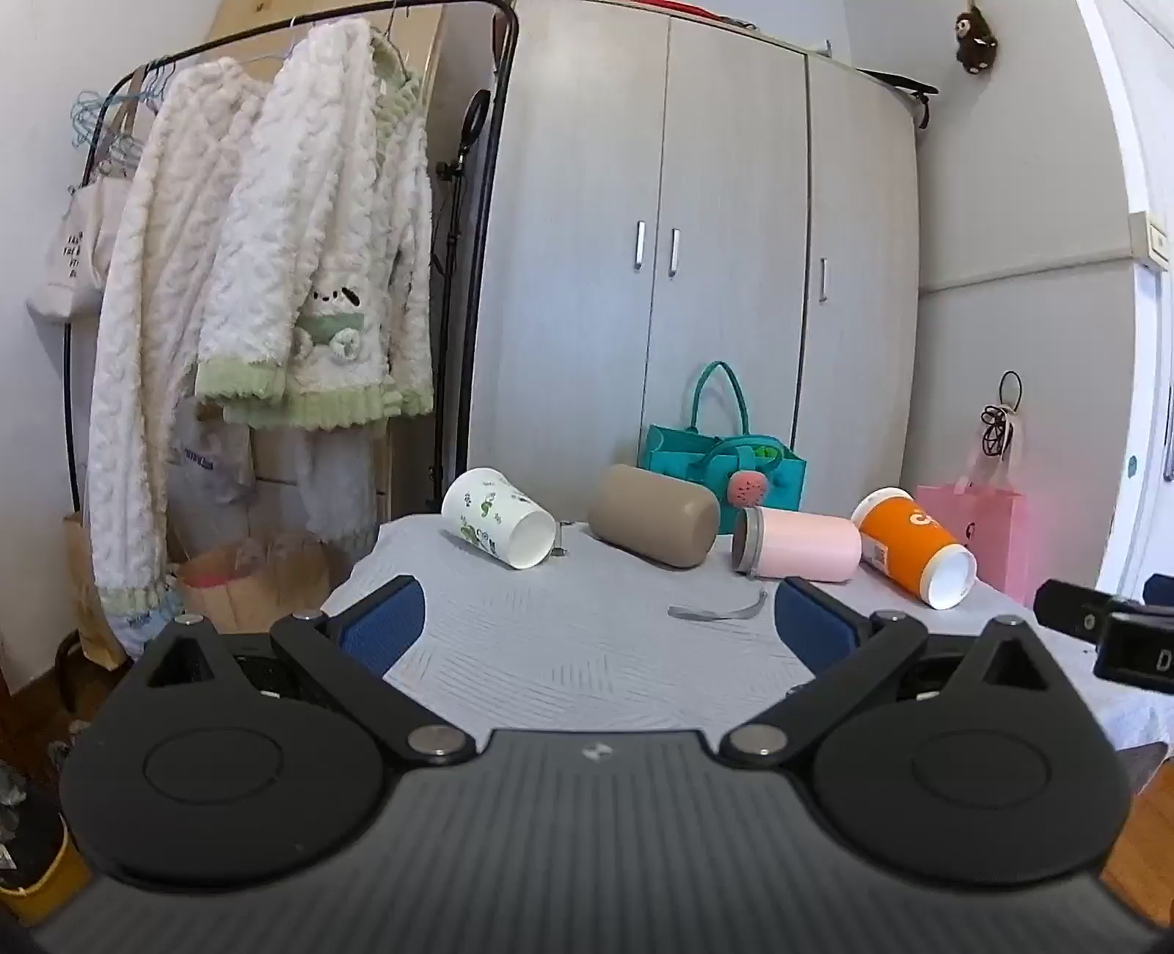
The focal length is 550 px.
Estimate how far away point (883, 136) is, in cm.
107.4
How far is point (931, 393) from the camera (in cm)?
116.6
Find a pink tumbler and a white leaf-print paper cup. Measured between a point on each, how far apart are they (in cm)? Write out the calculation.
Pink tumbler: pixel (776, 544), depth: about 44.4 cm
White leaf-print paper cup: pixel (486, 511), depth: about 43.2 cm
Offset across the image: about 24.4 cm
Depth offset = 44.4 - 43.2 = 1.2 cm
Total distance = sqrt(offset across the image^2 + depth offset^2) = sqrt(24.4^2 + 1.2^2) = 24.4 cm
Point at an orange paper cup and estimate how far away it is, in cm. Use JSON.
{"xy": [910, 548], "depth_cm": 43.1}
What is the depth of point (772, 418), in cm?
114.0
